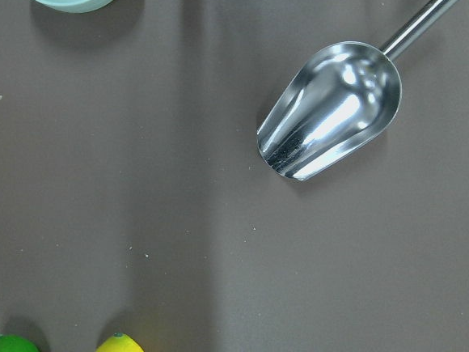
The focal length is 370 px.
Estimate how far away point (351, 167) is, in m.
0.387
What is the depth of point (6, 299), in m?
0.407
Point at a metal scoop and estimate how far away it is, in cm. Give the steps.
Position in the image: (340, 101)
Edges: (337, 43), (398, 104)
Size in pixels = √((398 − 337)² + (104 − 43)²) = 86 px
Actual size ≈ 8.1 cm
Distance = focal length × actual size ÷ size in pixels = 370 × 8.1 ÷ 86 = 34.8 cm
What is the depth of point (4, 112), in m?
0.426
